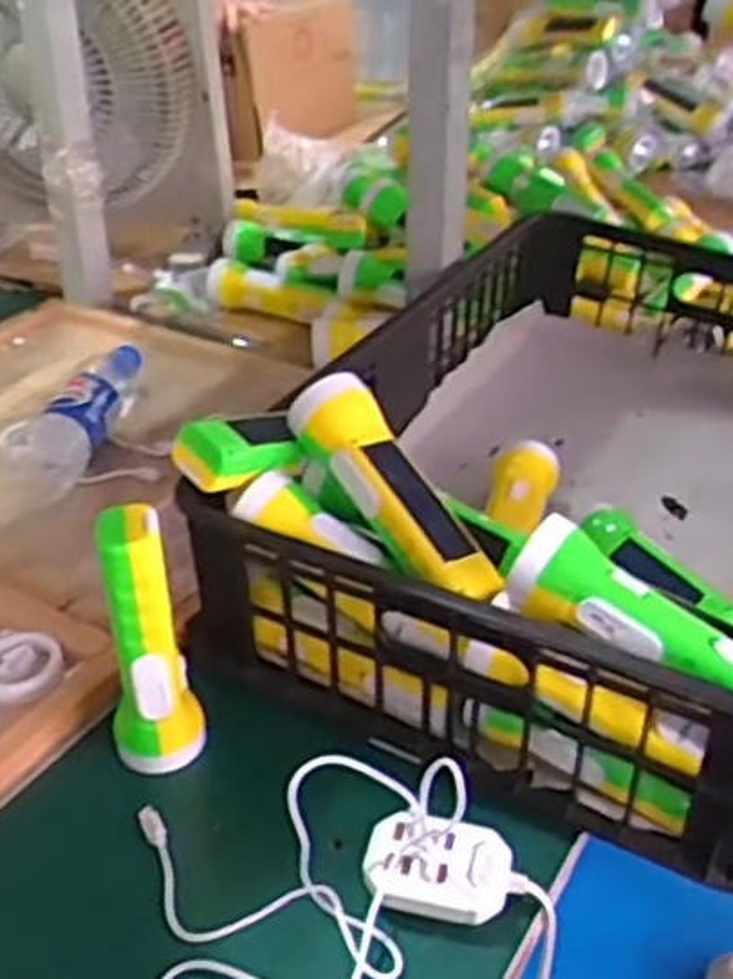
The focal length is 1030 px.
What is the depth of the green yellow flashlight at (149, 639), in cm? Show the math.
Edge pixels: (121, 505), (166, 774)
Actual span ~ 15.9 cm
Apparent span = sqrt((166 - 121)**2 + (774 - 505)**2) = 273 px
Depth = focal length * actual span / apparent span = 1030 * 15.9 / 273 = 60.0 cm
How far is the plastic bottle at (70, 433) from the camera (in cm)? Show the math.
Edge pixels: (4, 462), (143, 357)
Actual span ~ 15.7 cm
Apparent span = sqrt((143 - 4)**2 + (462 - 357)**2) = 174 px
Depth = focal length * actual span / apparent span = 1030 * 15.7 / 174 = 92.9 cm
